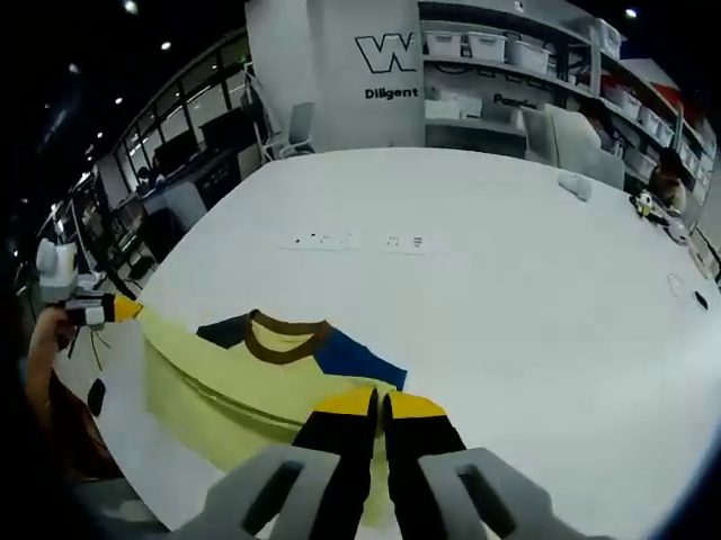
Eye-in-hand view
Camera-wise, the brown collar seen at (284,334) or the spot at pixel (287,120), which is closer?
The closer one is the brown collar seen at (284,334).
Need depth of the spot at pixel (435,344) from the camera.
About 27.0 cm.
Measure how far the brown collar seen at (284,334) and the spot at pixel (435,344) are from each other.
I get 19.4 cm.
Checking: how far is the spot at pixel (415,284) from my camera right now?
Around 33.7 cm.
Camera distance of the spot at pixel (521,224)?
Depth: 41.2 cm.
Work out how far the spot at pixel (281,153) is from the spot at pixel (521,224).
It comes to 234.9 cm.
